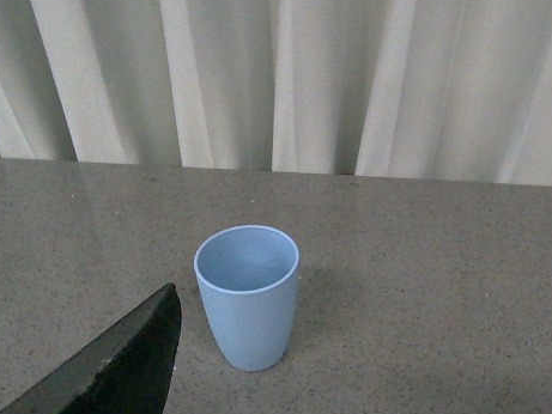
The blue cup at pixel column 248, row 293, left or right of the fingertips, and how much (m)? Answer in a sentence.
The off-center distance of the blue cup at pixel column 248, row 293 from the gripper centerline is 0.065 m left.
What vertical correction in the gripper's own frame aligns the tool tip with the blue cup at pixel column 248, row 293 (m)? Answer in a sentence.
In the end effector's frame, the vertical correction needed to align with the blue cup at pixel column 248, row 293 is 0.152 m down.
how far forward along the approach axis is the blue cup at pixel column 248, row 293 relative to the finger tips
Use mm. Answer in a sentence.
Ignoring sideways offset, the blue cup at pixel column 248, row 293 is ahead of the fingertips along the gripper's pointing direction by 176 mm.
